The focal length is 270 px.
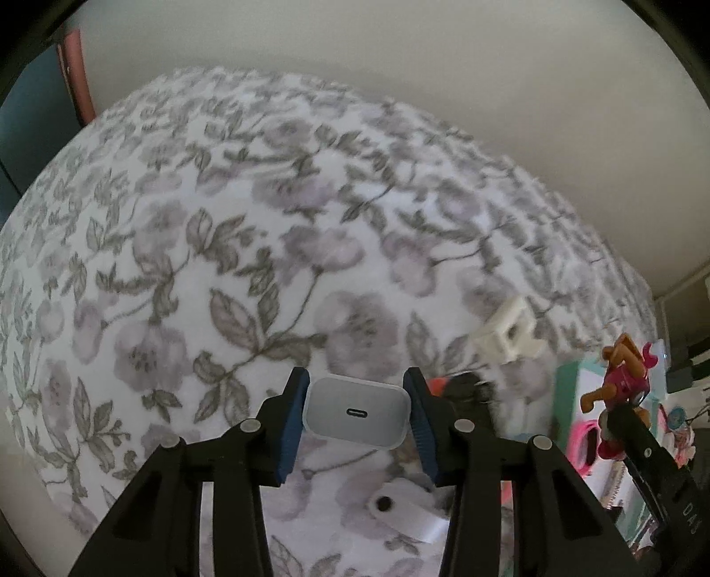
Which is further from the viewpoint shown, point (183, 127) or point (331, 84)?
point (331, 84)

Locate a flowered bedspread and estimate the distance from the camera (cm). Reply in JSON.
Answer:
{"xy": [221, 248], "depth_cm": 20.3}

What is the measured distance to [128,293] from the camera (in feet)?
0.568

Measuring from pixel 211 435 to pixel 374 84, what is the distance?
528mm

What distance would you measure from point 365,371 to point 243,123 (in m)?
0.333

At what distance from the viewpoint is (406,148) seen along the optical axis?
0.295m

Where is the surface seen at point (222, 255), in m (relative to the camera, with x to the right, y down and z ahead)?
(-0.107, -0.040, 0.201)

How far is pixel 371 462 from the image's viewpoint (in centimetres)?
16.3

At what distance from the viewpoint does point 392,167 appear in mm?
273

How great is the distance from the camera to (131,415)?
14.0cm

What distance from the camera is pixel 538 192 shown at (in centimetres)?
32.3

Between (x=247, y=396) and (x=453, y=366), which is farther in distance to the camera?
(x=453, y=366)

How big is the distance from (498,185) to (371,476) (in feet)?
1.182

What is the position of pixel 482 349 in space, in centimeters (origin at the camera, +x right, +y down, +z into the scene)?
(10.8, 3.8, 21.0)

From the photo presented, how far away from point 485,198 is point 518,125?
7.94 inches

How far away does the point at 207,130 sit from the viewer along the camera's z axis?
0.865 feet

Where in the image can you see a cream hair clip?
[508,334]

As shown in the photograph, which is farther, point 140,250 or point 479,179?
point 479,179

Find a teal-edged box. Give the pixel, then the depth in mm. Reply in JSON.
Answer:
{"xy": [572, 381], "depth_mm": 184}

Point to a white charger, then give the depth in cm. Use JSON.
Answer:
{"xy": [356, 416], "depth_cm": 9.6}

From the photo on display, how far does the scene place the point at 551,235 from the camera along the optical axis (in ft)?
0.946
